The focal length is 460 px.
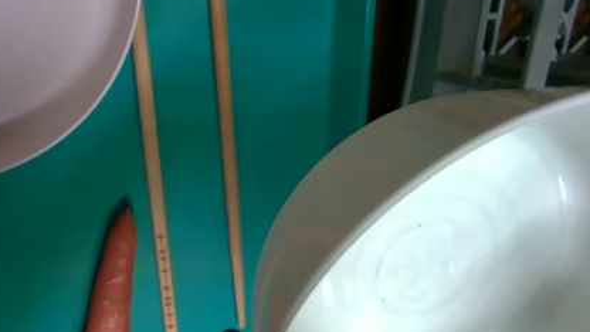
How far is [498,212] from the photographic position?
124mm

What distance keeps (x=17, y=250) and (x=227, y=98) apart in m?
0.132

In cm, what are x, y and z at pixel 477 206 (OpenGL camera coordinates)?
(4.6, -1.0, -12.2)

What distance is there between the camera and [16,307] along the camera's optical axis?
22.8cm

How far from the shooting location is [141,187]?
0.764 ft

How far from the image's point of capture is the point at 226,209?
255mm

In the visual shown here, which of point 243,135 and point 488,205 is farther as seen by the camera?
point 243,135

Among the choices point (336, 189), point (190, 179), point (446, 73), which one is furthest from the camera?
point (190, 179)

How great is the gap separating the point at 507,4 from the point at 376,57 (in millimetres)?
77

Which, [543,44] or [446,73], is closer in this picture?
[543,44]

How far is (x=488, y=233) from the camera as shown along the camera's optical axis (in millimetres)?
127

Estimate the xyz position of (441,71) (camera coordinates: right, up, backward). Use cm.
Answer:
(6.5, 4.2, -21.6)

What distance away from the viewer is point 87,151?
21.8 centimetres

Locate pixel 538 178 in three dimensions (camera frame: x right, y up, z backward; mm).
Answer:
(61, -3, -121)

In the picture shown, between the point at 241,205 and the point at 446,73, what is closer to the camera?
the point at 446,73

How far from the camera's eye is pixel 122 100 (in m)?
0.217

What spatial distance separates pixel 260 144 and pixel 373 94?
6.9 cm

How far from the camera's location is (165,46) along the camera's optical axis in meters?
0.217

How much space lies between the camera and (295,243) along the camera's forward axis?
0.083 meters

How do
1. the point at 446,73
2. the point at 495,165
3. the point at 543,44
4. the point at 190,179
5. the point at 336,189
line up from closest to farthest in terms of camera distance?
the point at 336,189, the point at 495,165, the point at 543,44, the point at 446,73, the point at 190,179

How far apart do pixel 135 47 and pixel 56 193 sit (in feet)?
0.270

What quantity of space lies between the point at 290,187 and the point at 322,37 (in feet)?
0.274

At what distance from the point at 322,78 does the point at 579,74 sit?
15.8 cm
